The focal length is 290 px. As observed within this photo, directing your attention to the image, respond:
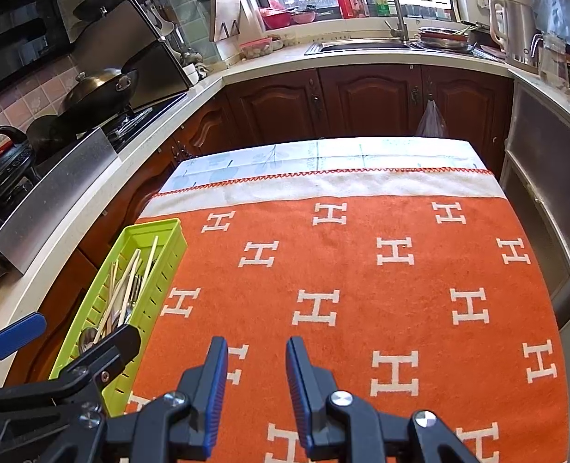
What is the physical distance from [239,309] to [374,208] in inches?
9.12

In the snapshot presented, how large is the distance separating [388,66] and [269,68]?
1.358 feet

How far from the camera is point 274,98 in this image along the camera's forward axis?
0.99 meters

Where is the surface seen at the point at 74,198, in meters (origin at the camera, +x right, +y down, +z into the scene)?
(-0.415, -0.081, 0.448)

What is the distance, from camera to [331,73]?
879mm

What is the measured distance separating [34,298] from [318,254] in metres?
0.44

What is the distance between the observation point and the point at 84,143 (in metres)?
0.47

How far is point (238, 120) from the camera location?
1.08 metres

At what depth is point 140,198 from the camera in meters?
0.60

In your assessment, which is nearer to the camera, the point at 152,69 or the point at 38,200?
the point at 38,200

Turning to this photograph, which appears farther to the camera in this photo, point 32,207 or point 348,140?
point 348,140

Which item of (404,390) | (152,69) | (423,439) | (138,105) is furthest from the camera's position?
(138,105)

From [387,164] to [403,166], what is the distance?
2.8 cm

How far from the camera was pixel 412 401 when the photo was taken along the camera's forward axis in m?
0.20

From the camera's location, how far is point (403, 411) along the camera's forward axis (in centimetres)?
19.7

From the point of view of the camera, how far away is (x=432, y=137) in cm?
90.9

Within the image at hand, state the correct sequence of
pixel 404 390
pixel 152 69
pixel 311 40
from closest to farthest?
pixel 404 390 < pixel 152 69 < pixel 311 40

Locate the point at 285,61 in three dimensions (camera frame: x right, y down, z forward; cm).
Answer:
(1.6, -61.9, 89.3)

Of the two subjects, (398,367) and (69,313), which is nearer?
(398,367)

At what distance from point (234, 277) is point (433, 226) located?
0.893 feet

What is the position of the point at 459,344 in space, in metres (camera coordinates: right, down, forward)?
(0.180, 0.105, 0.228)

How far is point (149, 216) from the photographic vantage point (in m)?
0.51

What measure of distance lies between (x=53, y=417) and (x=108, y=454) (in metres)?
0.04
